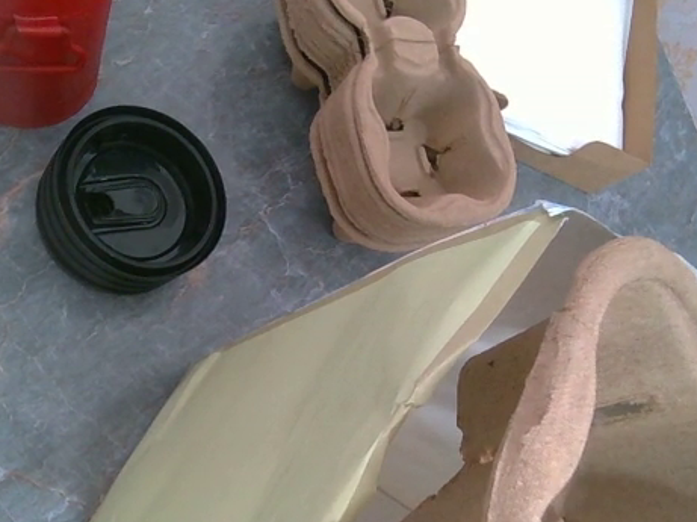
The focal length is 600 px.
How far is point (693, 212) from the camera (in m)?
0.575
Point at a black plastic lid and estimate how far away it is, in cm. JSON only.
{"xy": [130, 205], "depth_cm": 31.2}
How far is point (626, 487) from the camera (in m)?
0.154
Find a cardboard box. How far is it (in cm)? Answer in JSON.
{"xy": [597, 164], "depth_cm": 47.3}
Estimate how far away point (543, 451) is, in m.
0.092
